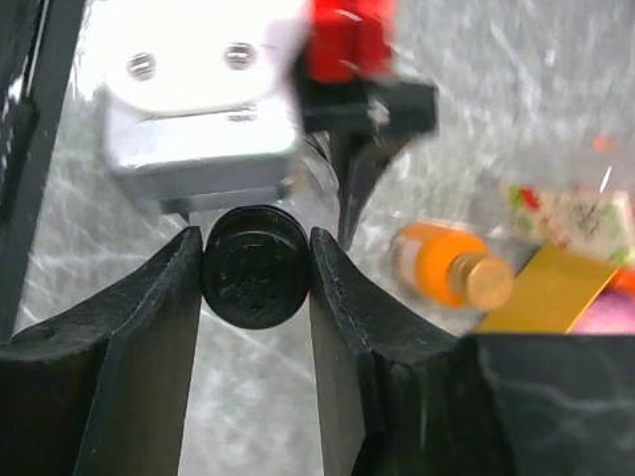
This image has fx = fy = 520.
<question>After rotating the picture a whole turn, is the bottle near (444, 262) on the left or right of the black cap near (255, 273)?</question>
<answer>right</answer>
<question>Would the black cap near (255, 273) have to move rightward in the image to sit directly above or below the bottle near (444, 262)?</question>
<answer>yes</answer>
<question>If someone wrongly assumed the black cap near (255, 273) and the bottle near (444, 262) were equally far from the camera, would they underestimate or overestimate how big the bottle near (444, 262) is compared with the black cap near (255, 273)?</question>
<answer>underestimate</answer>
